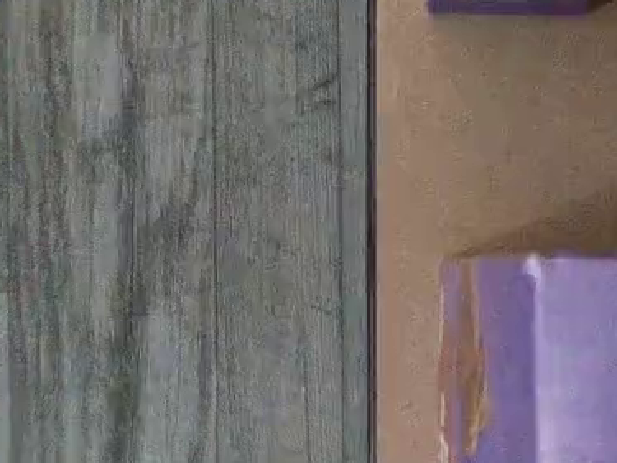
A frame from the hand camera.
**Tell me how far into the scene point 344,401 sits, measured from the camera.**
I'd estimate 37.2 cm.

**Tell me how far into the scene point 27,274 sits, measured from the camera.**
I'd estimate 38.2 cm.

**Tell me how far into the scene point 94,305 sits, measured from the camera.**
I'd estimate 38.0 cm.

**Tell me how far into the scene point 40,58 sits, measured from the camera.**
I'd estimate 38.4 cm.

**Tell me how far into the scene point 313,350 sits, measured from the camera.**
I'd estimate 37.4 cm.

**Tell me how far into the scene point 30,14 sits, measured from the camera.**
I'd estimate 38.4 cm.

